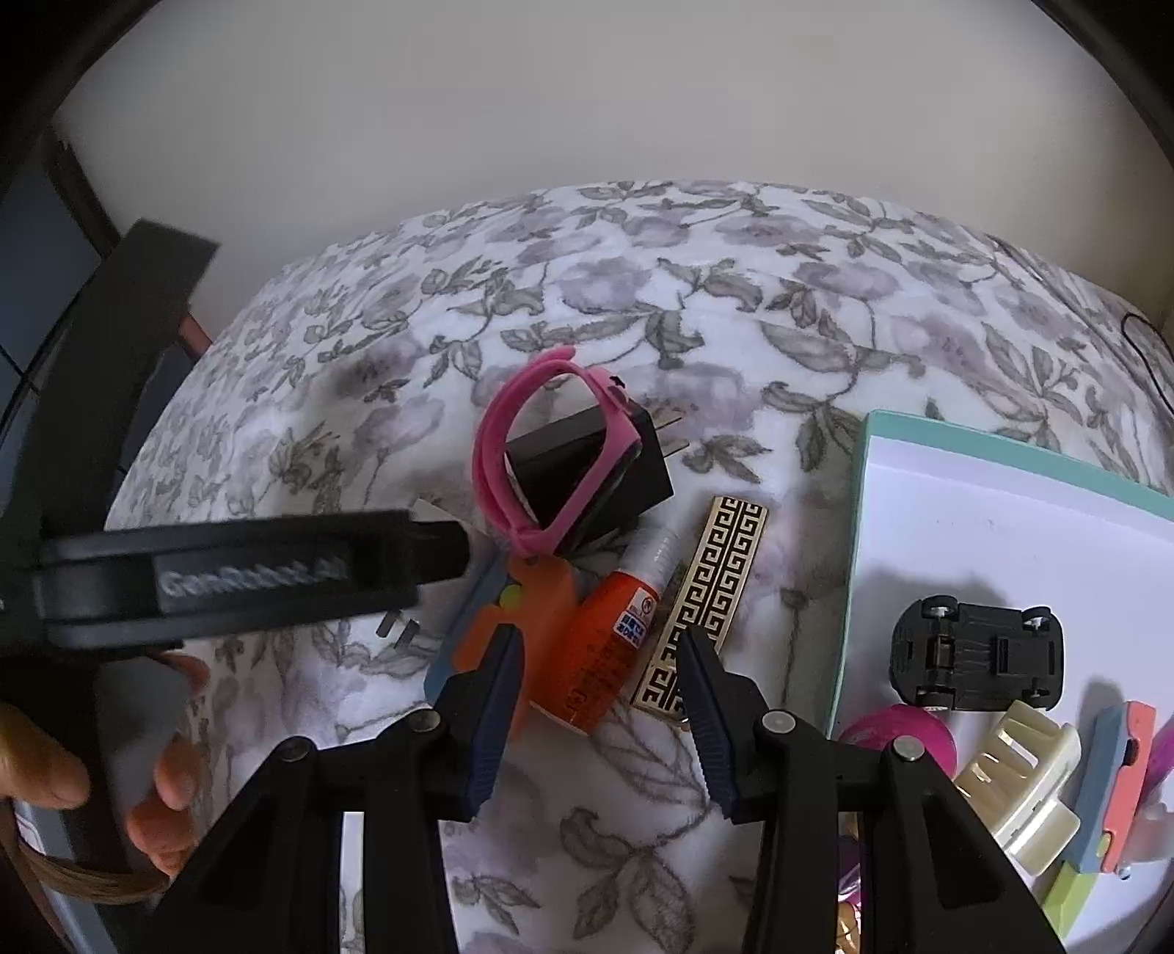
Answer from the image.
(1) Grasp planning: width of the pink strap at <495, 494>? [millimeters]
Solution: Side to side, the width of the pink strap at <495, 494> is about 62 mm.
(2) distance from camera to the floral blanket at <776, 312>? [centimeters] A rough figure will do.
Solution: The floral blanket at <776, 312> is at a depth of 21 cm.
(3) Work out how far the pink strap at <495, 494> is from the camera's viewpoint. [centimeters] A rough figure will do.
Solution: The camera is separated from the pink strap at <495, 494> by 15 cm.
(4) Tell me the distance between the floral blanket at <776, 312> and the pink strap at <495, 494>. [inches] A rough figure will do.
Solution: The floral blanket at <776, 312> and the pink strap at <495, 494> are 7 in apart.
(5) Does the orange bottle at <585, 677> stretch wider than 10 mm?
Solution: Yes
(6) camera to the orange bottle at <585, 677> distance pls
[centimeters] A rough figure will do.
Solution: Measured from the camera, the orange bottle at <585, 677> is 14 cm away.
